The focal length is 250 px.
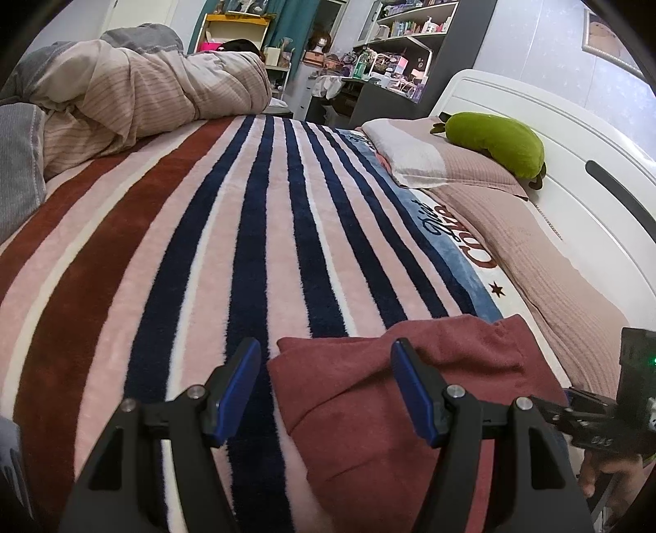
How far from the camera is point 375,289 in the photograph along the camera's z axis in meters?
0.265

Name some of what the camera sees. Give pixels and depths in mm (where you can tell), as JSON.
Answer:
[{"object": "white headboard", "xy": [574, 135]}, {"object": "green plush", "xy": [496, 144], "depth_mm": 551}, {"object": "striped blanket", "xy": [246, 230], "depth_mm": 274}, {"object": "bunched beige duvet", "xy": [135, 94]}, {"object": "dark red pants", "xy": [394, 394]}, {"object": "pink knitted cover", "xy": [545, 263]}]

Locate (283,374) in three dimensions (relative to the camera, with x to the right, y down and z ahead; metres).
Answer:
(-0.027, 0.063, 0.152)

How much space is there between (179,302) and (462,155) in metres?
0.758

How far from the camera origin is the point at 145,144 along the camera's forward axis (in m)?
0.381

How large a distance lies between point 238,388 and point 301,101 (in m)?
2.795

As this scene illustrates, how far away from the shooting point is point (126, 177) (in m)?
0.280

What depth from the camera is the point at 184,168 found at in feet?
1.144

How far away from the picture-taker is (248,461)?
113mm

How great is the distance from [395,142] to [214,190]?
596 millimetres

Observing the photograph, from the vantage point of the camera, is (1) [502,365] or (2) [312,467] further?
(1) [502,365]

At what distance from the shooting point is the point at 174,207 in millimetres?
265

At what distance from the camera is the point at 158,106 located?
34.6cm

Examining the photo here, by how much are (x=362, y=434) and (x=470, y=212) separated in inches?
21.15

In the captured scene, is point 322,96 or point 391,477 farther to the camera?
point 322,96

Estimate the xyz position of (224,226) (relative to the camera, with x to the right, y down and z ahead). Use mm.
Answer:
(-114, -56, 268)

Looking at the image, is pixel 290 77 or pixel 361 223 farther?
pixel 290 77

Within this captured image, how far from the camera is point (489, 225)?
448 millimetres
